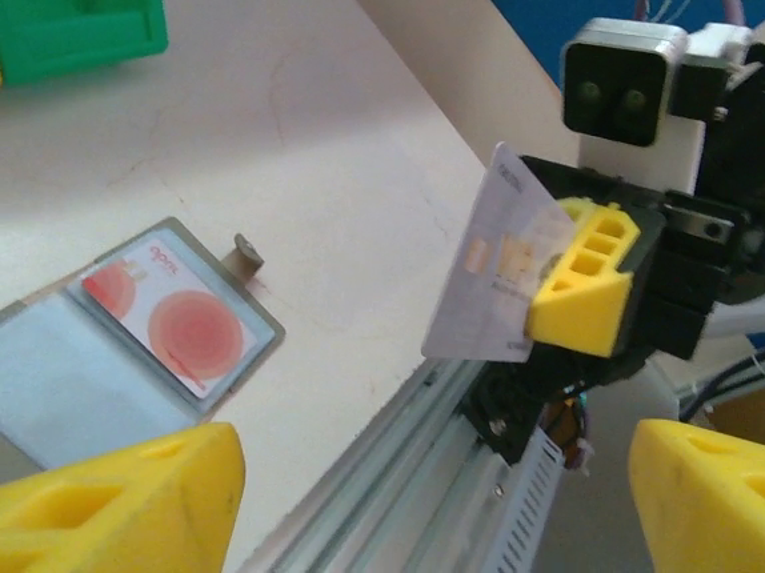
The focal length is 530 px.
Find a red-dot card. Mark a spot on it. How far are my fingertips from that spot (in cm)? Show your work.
Where the fingertips would meet: pixel (435, 447), depth: about 9.4 cm
Red-dot card: pixel (164, 305), depth: about 28.6 cm
Forward = object depth - fingertip depth = 28.6 - 9.4 = 19.2 cm
Right of the fingertips: about -14.6 cm
Down from the fingertips: about -0.6 cm
Straight-line distance = sqrt(forward^2 + right^2 + down^2) = sqrt(19.2^2 + (-14.6)^2 + (-0.6)^2) = 24.1 cm
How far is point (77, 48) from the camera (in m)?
0.304
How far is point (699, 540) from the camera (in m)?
0.072
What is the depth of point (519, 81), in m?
0.725
